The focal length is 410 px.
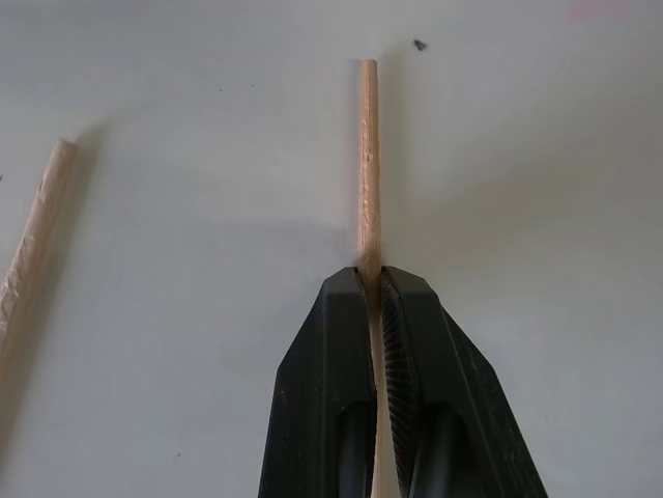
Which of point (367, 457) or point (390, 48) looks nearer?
point (367, 457)

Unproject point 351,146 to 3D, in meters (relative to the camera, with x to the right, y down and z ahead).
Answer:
(0.006, -0.027, 0.108)

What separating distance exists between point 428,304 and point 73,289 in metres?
0.086

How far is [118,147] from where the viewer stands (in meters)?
0.104

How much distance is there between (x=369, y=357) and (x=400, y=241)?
1.85 inches

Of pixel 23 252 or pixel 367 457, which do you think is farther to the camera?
pixel 23 252

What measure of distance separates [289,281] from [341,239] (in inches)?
0.67

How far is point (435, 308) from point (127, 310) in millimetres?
74

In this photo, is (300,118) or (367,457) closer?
(367,457)

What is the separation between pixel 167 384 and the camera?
0.326 feet

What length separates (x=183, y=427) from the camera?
99 mm

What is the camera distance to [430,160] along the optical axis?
0.110m

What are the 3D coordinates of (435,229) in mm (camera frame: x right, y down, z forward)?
(28, -6, 108)

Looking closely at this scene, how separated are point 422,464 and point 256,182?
7.4 cm

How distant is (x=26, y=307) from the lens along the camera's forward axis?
0.099m

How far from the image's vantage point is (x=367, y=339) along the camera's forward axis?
69 mm

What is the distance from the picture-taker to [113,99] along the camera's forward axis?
10.4 cm

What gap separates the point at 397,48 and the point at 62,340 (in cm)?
11.5

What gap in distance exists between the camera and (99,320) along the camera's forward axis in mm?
101

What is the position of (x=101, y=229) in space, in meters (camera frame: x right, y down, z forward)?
(-0.058, -0.005, 0.103)

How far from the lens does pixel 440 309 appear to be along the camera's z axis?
0.075 metres
